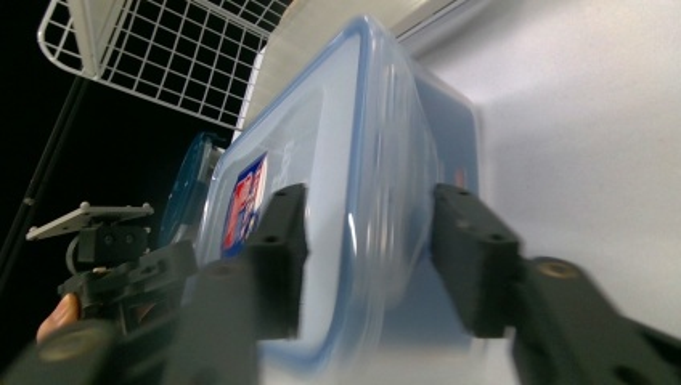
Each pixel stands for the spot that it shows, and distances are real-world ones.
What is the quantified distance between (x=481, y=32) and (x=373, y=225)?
0.135m

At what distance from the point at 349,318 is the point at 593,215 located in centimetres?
8.4

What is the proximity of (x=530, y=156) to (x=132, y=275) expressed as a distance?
23.9 centimetres

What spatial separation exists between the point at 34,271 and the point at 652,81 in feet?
4.429

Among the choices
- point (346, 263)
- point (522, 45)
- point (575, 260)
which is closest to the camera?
point (346, 263)

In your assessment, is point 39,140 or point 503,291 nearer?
point 503,291

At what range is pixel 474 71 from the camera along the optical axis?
0.165 metres

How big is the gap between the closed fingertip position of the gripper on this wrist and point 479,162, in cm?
6.4

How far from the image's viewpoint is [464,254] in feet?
0.236

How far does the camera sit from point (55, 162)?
3.532 ft

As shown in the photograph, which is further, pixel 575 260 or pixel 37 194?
pixel 37 194

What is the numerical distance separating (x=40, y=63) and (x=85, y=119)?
21.8cm

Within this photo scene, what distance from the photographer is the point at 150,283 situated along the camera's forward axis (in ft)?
0.742

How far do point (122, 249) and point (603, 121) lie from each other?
0.330 metres

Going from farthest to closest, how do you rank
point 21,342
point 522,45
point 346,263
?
1. point 21,342
2. point 522,45
3. point 346,263

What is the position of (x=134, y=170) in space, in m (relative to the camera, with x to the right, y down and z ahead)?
(-0.700, -0.072, 1.181)

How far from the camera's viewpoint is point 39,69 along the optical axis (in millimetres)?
1110

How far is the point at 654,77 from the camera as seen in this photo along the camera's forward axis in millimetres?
104

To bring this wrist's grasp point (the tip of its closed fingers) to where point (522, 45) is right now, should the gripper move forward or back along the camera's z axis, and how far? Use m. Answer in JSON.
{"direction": "forward", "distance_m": 0.033}

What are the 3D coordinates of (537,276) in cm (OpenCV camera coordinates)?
(3.5, 1.5, 6.2)

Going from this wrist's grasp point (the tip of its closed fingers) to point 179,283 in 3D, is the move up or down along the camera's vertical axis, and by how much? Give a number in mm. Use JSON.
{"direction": "down", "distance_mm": 52}

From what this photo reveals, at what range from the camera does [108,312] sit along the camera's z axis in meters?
0.245

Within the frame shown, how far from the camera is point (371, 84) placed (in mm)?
92

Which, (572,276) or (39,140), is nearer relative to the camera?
(572,276)

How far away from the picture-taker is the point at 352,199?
84 millimetres

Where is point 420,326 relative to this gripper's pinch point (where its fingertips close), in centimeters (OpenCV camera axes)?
(1.3, 3.0, -1.8)

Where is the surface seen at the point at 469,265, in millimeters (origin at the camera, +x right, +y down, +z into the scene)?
(26, 15, 70)
